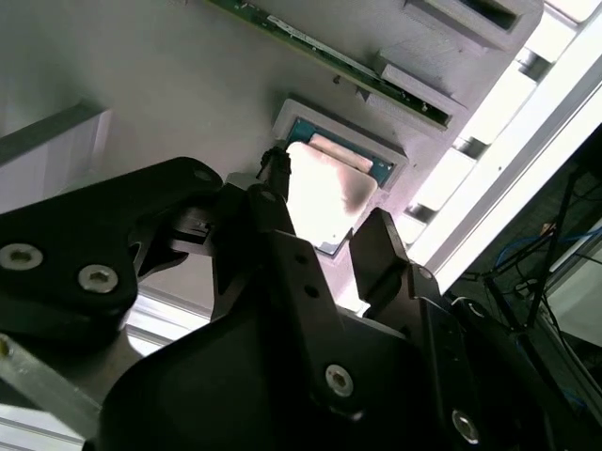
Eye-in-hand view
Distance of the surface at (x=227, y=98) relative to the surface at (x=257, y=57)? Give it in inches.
0.8 in
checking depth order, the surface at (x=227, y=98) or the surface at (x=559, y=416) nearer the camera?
the surface at (x=559, y=416)
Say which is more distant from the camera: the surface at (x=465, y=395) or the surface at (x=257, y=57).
the surface at (x=257, y=57)
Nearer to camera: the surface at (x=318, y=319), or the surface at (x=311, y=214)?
the surface at (x=318, y=319)
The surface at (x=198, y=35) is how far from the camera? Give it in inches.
5.8 in
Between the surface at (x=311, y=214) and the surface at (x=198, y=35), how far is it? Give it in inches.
3.4 in
